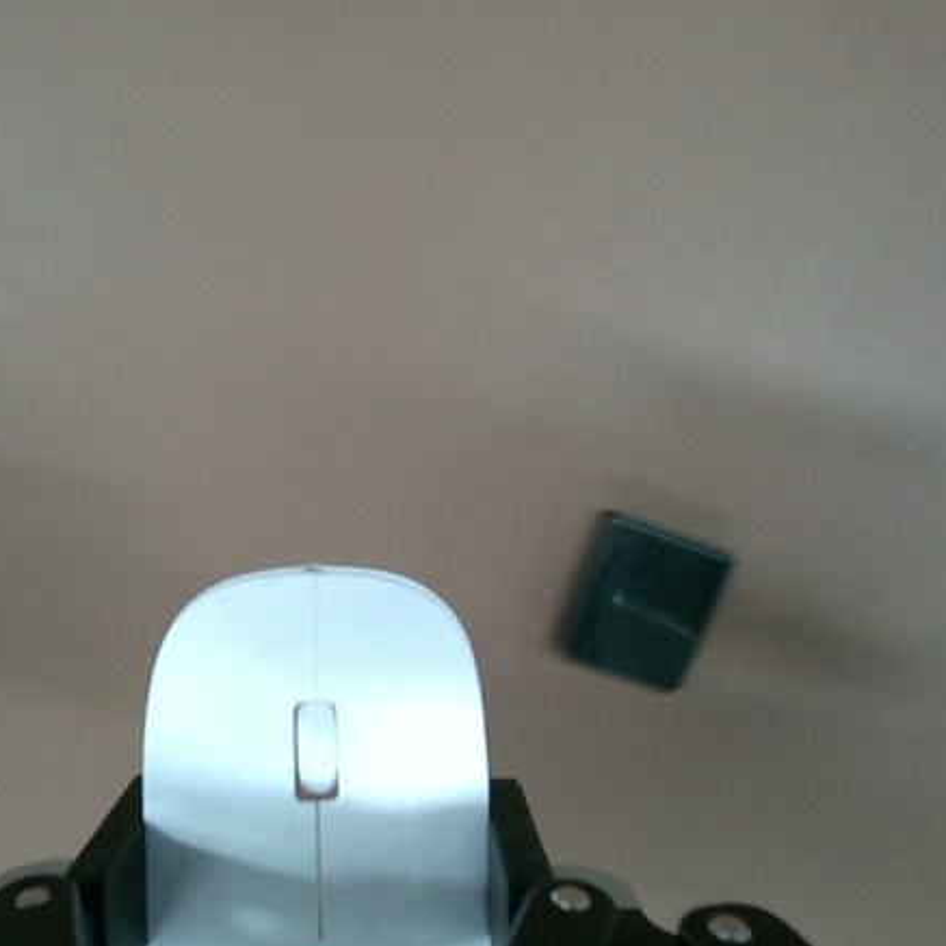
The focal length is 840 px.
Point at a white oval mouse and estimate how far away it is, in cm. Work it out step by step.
Pixel: (319, 773)
Endpoints: (143, 803), (488, 803)
Size in the image = 488 - 143 = 345 px
Physical size ≈ 5.9 cm
Distance from the camera = focal length · physical size / size in the image = 840 · 5.9 / 345 = 14.4 cm
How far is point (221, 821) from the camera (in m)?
0.143
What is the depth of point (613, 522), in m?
0.445
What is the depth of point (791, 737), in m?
0.482
